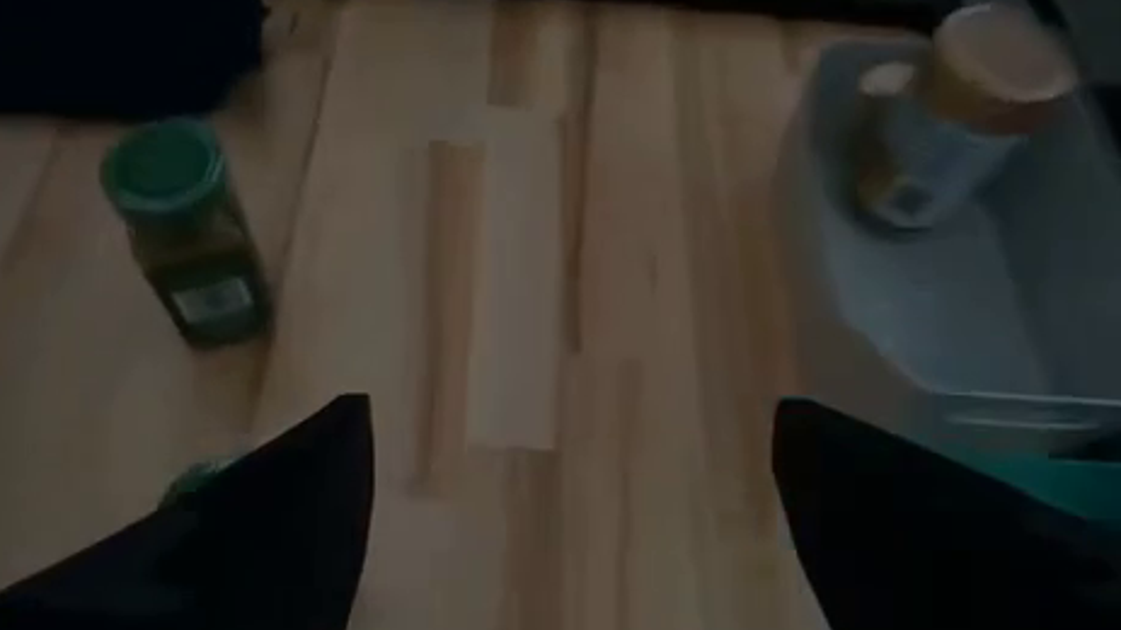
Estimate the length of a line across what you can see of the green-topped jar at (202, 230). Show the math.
True size ≈ 4.4 cm
Edge pixels: (133, 255), (242, 216)
Apparent size = √((242 − 133)² + (255 − 216)²) = 116 px
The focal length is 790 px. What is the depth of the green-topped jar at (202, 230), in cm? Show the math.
Distance from the camera = focal length × true size ÷ apparent size = 790 × 4.4 ÷ 116 = 30.0 cm
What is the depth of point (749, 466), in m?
0.36
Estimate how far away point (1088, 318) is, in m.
0.37
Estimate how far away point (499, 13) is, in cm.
50.9
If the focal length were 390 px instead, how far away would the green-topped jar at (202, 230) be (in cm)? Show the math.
Distance from the camera = focal length × true size ÷ apparent size = 390 × 4.4 ÷ 116 = 14.8 cm
